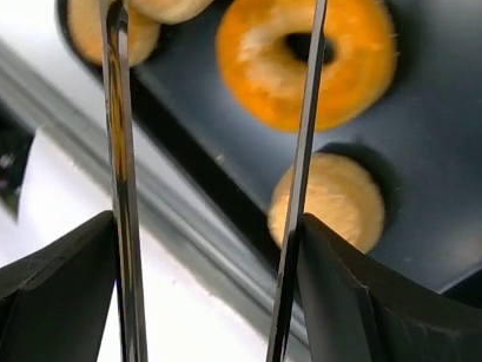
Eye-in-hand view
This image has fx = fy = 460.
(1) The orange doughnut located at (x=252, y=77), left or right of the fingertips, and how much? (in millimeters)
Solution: 20 millimeters to the right
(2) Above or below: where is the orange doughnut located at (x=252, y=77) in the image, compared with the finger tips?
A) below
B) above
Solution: B
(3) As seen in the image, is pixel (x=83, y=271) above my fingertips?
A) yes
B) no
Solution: B
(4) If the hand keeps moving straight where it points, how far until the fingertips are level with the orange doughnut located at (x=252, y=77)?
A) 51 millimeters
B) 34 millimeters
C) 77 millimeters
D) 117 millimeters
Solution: D
